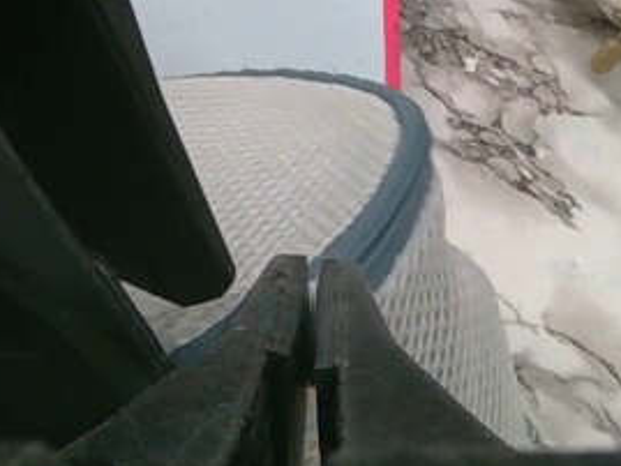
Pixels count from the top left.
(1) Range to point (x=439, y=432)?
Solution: Around 3.3 in
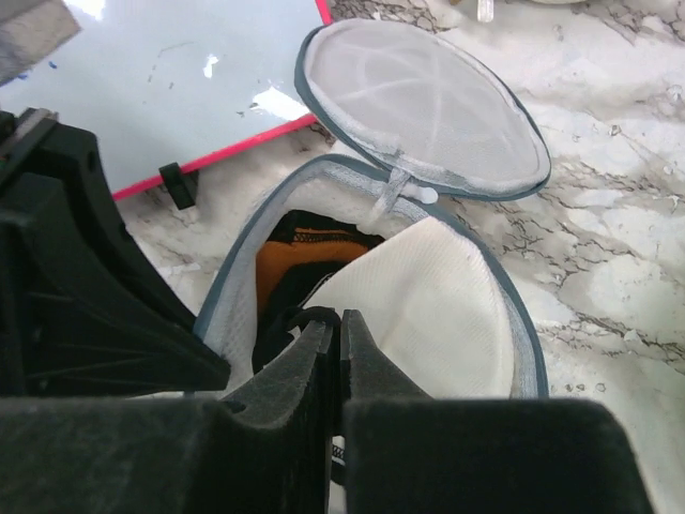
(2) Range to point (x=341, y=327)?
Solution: Around 4.9 in
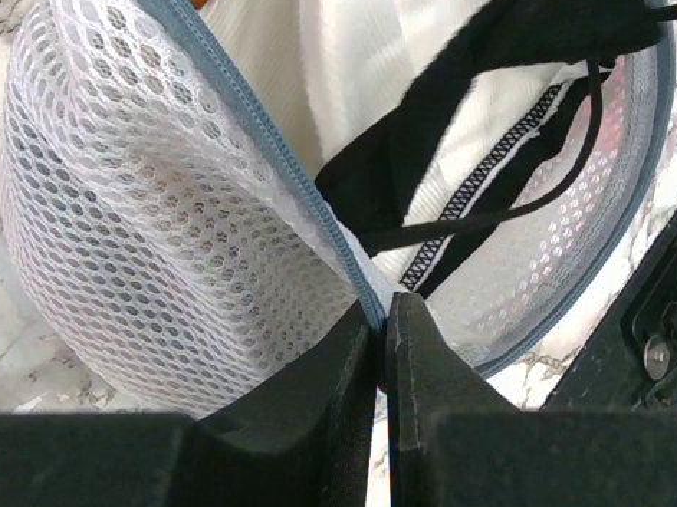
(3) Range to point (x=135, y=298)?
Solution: Around 5.8 in
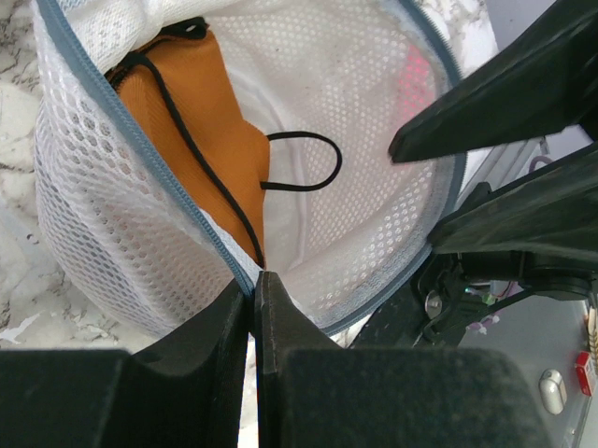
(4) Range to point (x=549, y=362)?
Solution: Around 26.1 in
